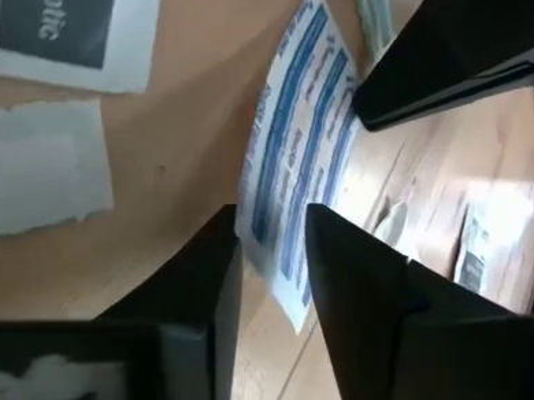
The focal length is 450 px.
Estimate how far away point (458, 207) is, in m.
0.221
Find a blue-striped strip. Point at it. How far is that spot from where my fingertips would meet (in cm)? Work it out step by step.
Where the fingertips would meet: at (285, 227), depth ≈ 10.9 cm
Blue-striped strip: at (290, 88), depth ≈ 11.5 cm
Ahead = object depth − fingertip depth = 11.5 − 10.9 = 0.6 cm
Right of the fingertips ≈ 0.2 cm
Down from the fingertips ≈ -3.5 cm
Straight-line distance = √(ahead² + right² + down²) = √(0.6² + 0.2² + (-3.5)²) = 3.6 cm
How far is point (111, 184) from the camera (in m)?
0.081
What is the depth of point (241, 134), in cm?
10.4
